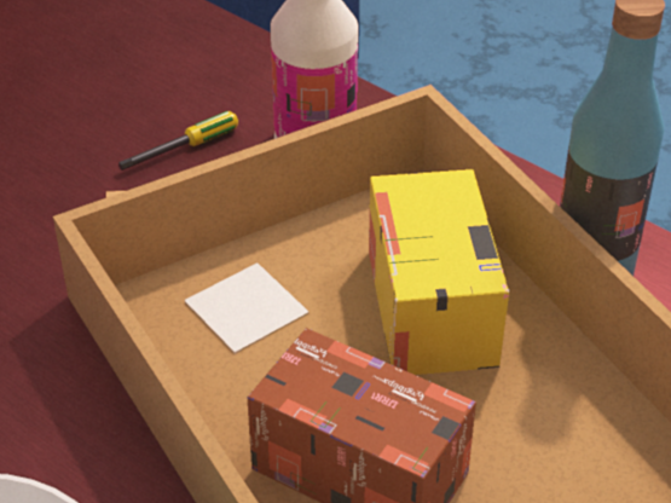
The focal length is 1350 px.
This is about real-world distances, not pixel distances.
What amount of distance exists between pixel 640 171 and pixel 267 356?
0.276 metres

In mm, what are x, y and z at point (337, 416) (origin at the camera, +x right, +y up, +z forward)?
(1, -96, 787)

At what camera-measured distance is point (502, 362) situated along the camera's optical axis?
91.1 cm

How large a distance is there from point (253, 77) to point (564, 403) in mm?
425

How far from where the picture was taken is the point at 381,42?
2.342 meters

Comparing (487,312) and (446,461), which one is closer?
(446,461)

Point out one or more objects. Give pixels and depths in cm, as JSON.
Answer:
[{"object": "box", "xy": [437, 272], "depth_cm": 87.0}, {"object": "tile", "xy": [246, 307], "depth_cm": 94.6}, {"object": "bottle", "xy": [313, 52], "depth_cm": 99.1}]

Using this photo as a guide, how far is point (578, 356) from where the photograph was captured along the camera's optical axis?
36.03 inches

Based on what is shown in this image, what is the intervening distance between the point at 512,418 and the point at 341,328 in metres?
0.137

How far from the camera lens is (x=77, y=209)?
0.915 meters

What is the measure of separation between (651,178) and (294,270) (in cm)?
26.1

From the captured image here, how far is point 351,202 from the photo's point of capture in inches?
40.56

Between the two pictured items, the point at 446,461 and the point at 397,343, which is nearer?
the point at 446,461

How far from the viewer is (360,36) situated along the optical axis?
2.355 meters

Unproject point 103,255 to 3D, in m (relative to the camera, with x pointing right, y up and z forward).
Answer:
(-0.160, -0.003, 0.942)

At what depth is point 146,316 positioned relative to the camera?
3.093ft

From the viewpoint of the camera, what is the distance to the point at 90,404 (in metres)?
0.889
